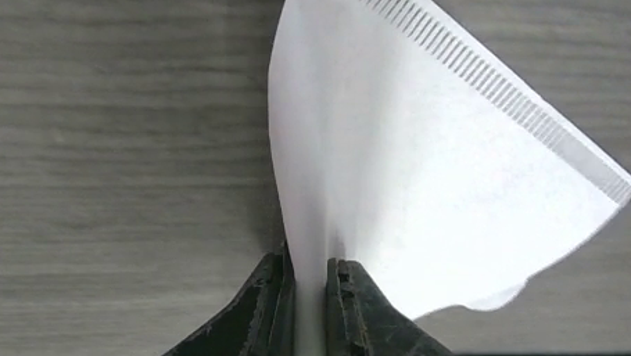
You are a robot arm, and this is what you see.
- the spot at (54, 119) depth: 12.7 cm.
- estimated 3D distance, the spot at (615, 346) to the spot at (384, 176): 11.4 cm.
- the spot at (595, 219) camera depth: 16.4 cm.
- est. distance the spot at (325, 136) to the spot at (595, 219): 8.4 cm.
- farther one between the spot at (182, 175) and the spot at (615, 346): The spot at (615, 346).
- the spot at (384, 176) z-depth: 14.2 cm.
